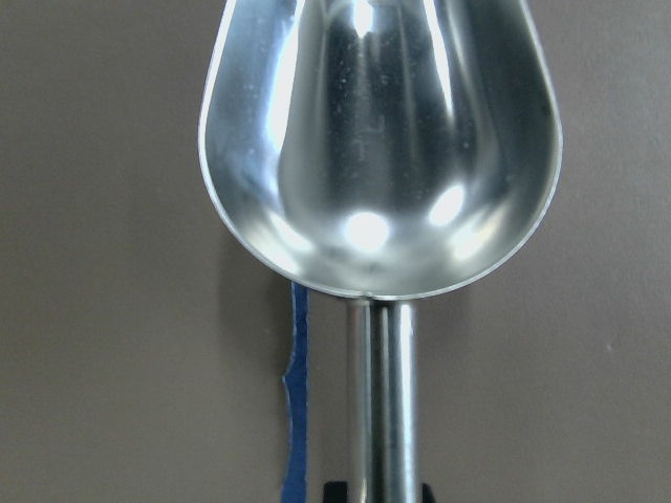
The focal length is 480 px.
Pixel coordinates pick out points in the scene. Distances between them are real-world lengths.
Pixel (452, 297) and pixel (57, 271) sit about 15.9 cm from each other.
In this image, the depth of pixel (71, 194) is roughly 19.7 cm.
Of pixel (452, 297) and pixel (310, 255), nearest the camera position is pixel (310, 255).
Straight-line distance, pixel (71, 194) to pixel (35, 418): 9.1 cm.
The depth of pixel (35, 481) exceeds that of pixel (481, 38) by 4.1 cm.
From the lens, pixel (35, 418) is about 19.2 cm away.
